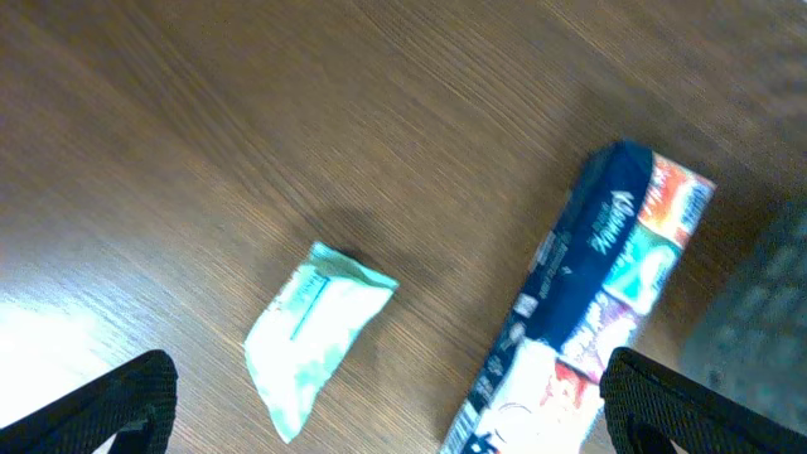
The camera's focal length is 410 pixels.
To grasp the wipes pack at column 334, row 294, the jaws have to slide left.
Relative to the camera, the wipes pack at column 334, row 294 sits at a depth of 27.8cm.
